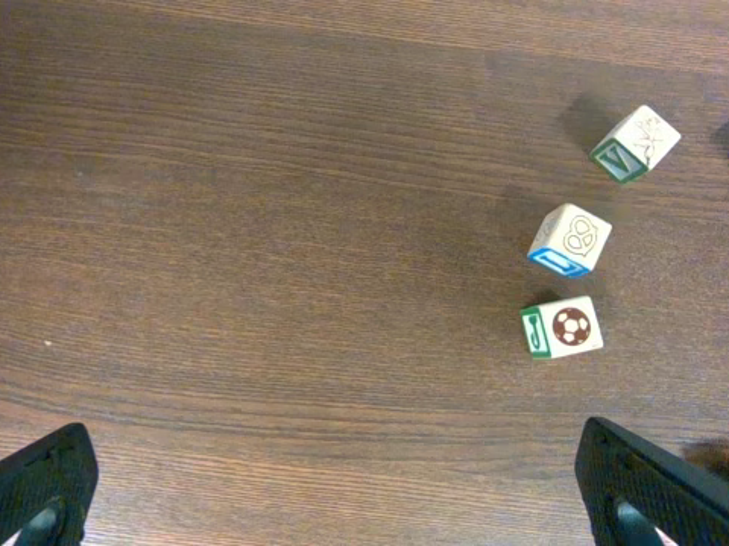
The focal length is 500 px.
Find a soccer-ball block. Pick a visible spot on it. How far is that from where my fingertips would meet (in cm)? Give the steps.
Where the fingertips would meet: at (334, 448), depth ≈ 9.5 cm
Soccer-ball block: at (562, 332), depth ≈ 27.3 cm
Forward = object depth - fingertip depth = 27.3 - 9.5 = 17.8 cm
Right of the fingertips ≈ 12.5 cm
Down from the fingertips ≈ -0.1 cm
Distance = √(forward² + right² + down²) = √(17.8² + 12.5² + (-0.1)²) = 21.8 cm
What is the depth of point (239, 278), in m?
0.31
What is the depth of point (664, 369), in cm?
30.1
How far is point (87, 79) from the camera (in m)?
0.33
